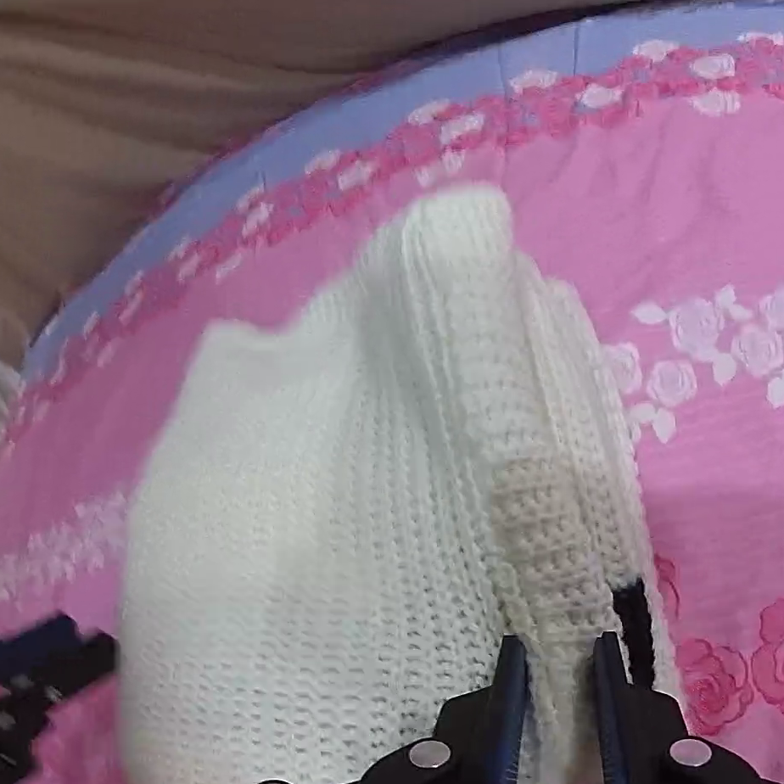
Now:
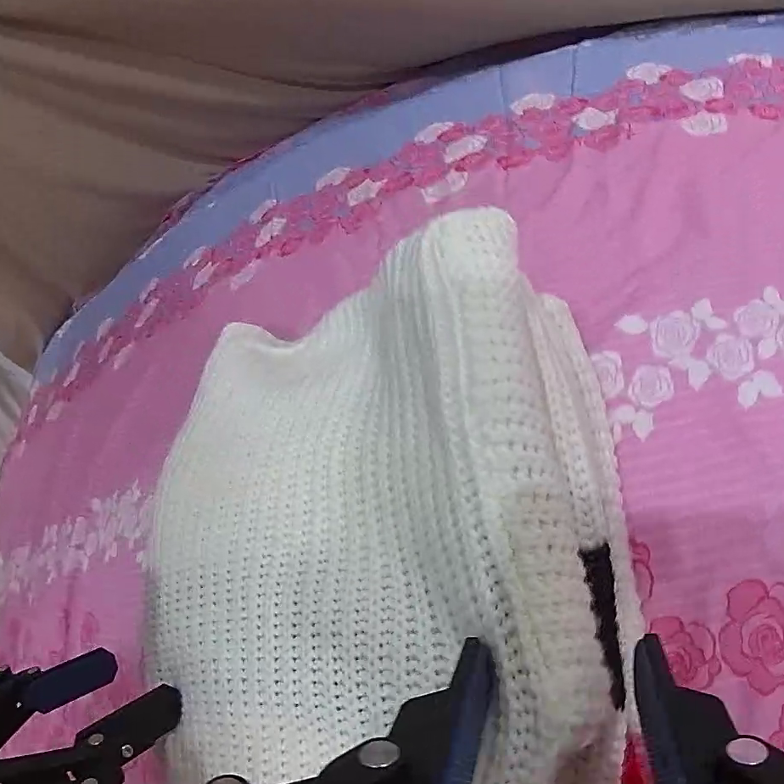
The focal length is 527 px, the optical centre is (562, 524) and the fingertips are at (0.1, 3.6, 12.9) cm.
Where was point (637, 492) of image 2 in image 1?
[660, 501]
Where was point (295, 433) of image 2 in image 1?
[281, 431]
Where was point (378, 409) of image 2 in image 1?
[366, 403]
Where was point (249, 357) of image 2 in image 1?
[234, 351]
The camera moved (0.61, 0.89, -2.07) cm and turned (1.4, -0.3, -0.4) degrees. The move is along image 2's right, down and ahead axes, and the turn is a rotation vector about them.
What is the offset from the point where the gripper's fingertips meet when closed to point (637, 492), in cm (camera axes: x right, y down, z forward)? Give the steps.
Same point in image 1: (660, 501)
Lens distortion: small
With the camera's turn undone = (660, 501) rotated by (-1.4, 0.3, 0.4) degrees = (663, 515)
Parallax in x = 663 − 637 = 26 px
Pixels from centre = 663 − 562 = 101 px
Depth = (focal length × move right − pixels from centre × move ahead) ÷ parallax = (527 × 0.61 − 101 × (-2.07)) ÷ 26 = (321.47 − (-209.07)) ÷ 26 = 530.54 ÷ 26 = 20.4 cm
Right of the camera = (x − centre x) × depth ÷ focal length = (637 − 562) × 20.4 ÷ 527 = 2.9 cm
Down from the camera = (y − centre y) × depth ÷ focal length = (492 − 524) × 20.4 ÷ 527 = -1.2 cm
From the fingertips = (right, down, depth) − fingertips = (2.9, -1.2, 20.4) − (0.1, 3.6, 12.9) = (2.8, -4.8, 7.5) cm
Between the fingers? no
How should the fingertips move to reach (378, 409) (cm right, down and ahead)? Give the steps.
Same point in image 1: (366, 403)
Lens distortion: too large to triangulate
Estimated depth ≈ 18.0 cm
Right of the camera ≈ -6.7 cm
Down from the camera ≈ -4.2 cm
From the fingertips = (right, down, depth) − fingertips = (-6.7, -4.2, 18.0) − (0.1, 3.6, 12.9) = (-6.8, -7.8, 5.1) cm
Between the fingers? no
